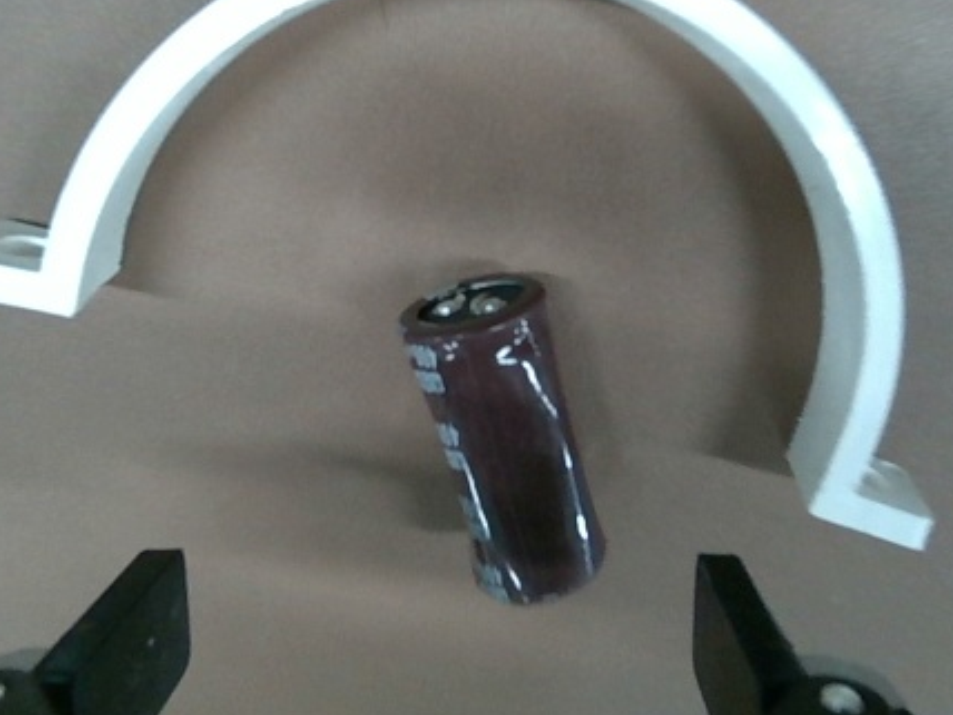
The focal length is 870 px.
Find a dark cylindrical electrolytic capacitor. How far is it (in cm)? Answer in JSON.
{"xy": [479, 337], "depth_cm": 15.9}
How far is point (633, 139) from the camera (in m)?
0.173
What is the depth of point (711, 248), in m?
0.180
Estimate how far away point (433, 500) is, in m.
0.197
